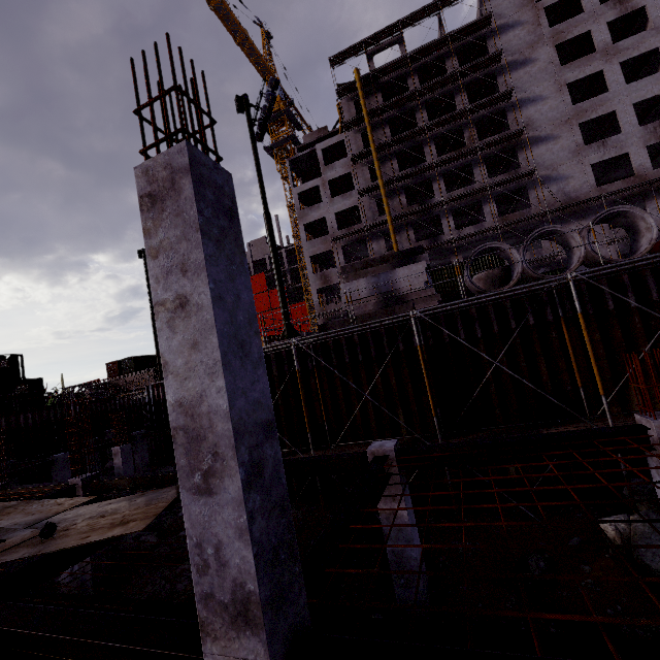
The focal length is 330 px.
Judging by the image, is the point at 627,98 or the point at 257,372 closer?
the point at 257,372

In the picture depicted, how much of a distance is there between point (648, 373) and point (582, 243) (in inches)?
161

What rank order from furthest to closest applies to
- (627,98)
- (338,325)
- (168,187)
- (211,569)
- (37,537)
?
(627,98) → (338,325) → (37,537) → (168,187) → (211,569)

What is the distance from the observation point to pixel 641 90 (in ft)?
93.1

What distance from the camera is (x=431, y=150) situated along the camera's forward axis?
107ft

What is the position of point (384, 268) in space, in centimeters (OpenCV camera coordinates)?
(256, -291, 1563)

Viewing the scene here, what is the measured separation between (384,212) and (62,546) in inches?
1664

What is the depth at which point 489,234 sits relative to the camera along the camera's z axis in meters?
32.2

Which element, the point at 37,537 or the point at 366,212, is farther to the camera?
the point at 366,212

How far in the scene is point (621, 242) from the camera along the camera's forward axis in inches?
1125

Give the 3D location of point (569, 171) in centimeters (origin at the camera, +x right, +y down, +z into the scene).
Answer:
(2183, -1441, 3005)

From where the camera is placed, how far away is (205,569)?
8.30 ft

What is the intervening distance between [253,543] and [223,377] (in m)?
1.23

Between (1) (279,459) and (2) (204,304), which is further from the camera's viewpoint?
(1) (279,459)

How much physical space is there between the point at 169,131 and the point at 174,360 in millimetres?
2000

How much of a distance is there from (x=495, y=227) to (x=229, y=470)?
34.0 meters

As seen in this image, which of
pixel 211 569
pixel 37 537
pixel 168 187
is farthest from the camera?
pixel 37 537

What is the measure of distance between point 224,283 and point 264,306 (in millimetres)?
64975

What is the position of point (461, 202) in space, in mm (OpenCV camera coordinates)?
(13236, -12820, 33219)

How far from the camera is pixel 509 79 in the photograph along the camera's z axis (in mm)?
32000

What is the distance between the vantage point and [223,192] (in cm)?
307

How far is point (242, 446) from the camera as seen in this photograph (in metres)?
2.54

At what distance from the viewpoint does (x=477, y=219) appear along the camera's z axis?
3909 centimetres
